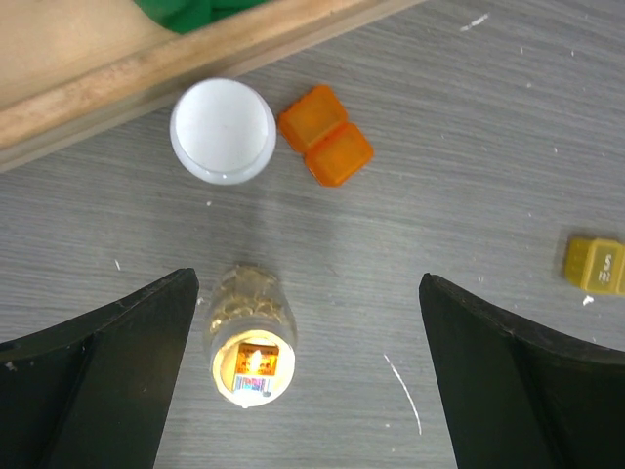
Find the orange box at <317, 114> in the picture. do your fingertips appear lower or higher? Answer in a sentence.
The fingertips are lower in the picture.
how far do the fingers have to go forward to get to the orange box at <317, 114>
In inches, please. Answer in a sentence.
In the gripper's forward direction, the gap from the tips to the orange box at <317, 114> measures 4.7 inches.
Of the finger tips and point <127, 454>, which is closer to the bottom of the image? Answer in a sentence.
Point <127, 454> is nearer the bottom of the image than the finger tips.
